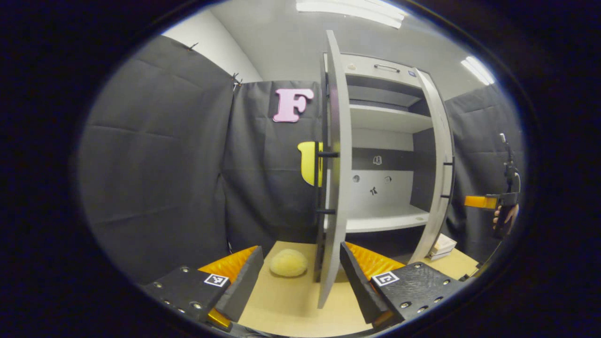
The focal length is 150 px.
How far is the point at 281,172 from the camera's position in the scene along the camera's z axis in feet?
3.289

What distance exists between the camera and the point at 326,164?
47.8 cm

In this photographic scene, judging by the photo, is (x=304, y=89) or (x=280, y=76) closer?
(x=304, y=89)

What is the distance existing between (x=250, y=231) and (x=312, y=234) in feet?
1.504

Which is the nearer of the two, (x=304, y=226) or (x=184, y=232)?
(x=184, y=232)

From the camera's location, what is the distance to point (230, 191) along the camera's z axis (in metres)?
0.975

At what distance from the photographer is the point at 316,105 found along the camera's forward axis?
1018 millimetres

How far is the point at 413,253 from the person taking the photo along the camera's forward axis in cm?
43.8

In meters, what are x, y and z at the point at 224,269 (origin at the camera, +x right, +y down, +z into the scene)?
(-0.061, 0.089, 0.084)

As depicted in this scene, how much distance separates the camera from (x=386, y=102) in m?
0.670

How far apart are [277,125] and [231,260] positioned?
1037 millimetres

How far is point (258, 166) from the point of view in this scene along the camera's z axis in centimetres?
101.2

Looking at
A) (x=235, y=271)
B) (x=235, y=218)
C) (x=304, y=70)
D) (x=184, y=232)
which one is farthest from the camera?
(x=304, y=70)

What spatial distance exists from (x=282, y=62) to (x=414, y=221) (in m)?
2.860

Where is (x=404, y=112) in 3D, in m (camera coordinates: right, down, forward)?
(0.413, -0.266, 0.449)

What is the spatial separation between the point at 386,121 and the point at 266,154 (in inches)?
30.69

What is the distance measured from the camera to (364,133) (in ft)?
2.359

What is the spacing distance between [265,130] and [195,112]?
520 millimetres

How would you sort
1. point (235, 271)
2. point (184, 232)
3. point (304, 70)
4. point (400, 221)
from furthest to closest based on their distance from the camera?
point (304, 70)
point (184, 232)
point (400, 221)
point (235, 271)

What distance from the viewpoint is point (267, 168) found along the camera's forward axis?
1.008 metres

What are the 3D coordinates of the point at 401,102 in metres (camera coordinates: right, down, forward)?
(0.580, -0.446, 0.627)

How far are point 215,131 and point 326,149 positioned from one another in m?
0.812

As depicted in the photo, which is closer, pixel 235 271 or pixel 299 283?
pixel 235 271
